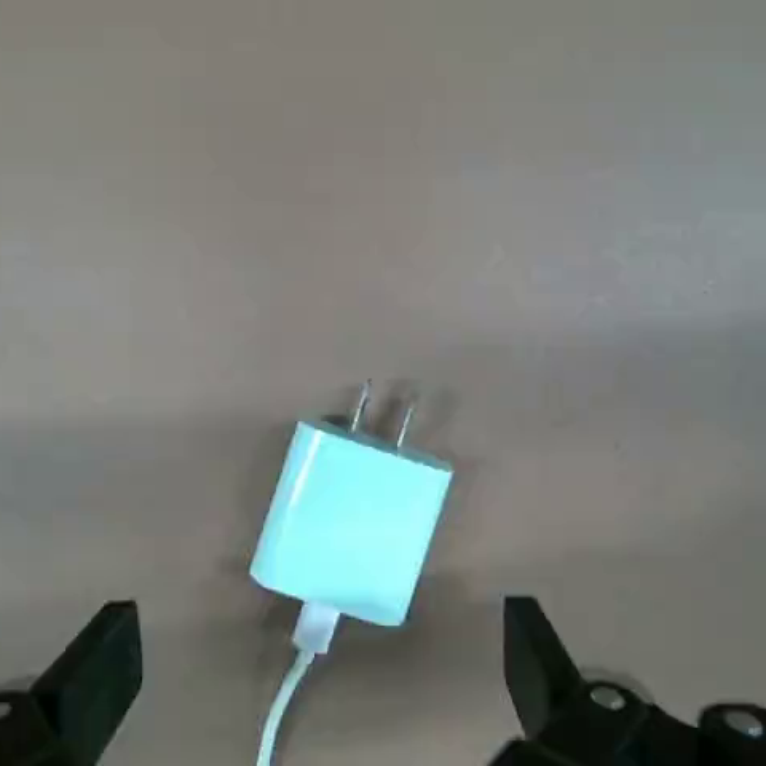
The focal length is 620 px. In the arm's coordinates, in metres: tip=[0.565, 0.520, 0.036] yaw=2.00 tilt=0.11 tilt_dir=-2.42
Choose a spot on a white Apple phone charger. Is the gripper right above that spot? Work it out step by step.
White Apple phone charger: pixel (351, 524)
Going straight down, the gripper lands at: (327, 602)
Error right in the image ≈ 0.007 m
Error up in the image ≈ 0.020 m
Image right, in the arm's axes = (cos(yaw), sin(yaw)) = (cos(2.00), sin(2.00)) = (-0.416, 0.909)
Image up, in the arm's axes = (-sin(yaw), cos(yaw)) = (-0.909, -0.416)
Move = error right × image right + error up × image up = 0.007 × (-0.416, 0.909) + 0.020 × (-0.909, -0.416) = (-0.021, -0.002) m
Target = tip + move = (0.565, 0.520) + (-0.021, -0.002) = (0.544, 0.518) m
Length of the move = √((-0.021)² + (-0.002)²) = 0.021 m
Lined up (within 0.02 m)? 0.021 ≥ 0.02, so no
